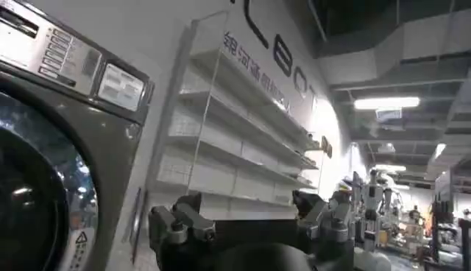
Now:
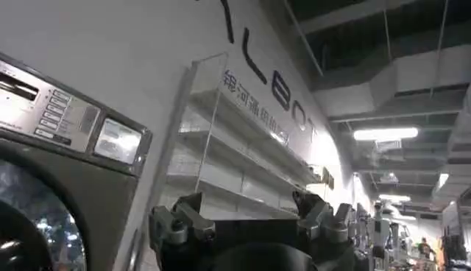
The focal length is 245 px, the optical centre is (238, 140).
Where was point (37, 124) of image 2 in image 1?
[41, 62]
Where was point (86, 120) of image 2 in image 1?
[89, 63]
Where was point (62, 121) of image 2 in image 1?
[65, 62]
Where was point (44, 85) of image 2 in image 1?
[44, 23]
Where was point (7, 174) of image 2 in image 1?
[17, 111]
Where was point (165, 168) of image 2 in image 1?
[166, 129]
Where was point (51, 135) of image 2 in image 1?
[56, 75]
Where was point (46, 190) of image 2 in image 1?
[55, 129]
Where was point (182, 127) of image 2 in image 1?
[183, 88]
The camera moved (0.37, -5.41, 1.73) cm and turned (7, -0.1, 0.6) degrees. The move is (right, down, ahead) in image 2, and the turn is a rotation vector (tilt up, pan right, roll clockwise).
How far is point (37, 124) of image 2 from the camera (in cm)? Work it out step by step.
Same point in image 1: (41, 62)
Lens distortion: small
Corrected for the turn = (41, 62) rotated by (-7, 0.1, -0.6) degrees = (47, 96)
Disparity in y = 96 − 124 = -28 px
Pixels from centre = 96 − 140 = -44 px
Depth = (focal length × move down − pixels from centre × move ahead) ÷ disparity = (245 × (-5.41) − (-44) × 1.73) ÷ (-28) = (-1325.45 − (-76.12)) ÷ (-28) = -1249.33 ÷ (-28) = 44.6 cm
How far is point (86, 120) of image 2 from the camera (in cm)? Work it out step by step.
Same point in image 1: (89, 63)
Lens distortion: small
Corrected for the turn = (89, 63) rotated by (-7, 0.1, -0.6) degrees = (93, 96)
Disparity in y = 96 − 120 = -24 px
Pixels from centre = 96 − 140 = -44 px
Depth = (focal length × move down − pixels from centre × move ahead) ÷ disparity = (245 × (-5.41) − (-44) × 1.73) ÷ (-24) = (-1325.45 − (-76.12)) ÷ (-24) = -1249.33 ÷ (-24) = 52.1 cm
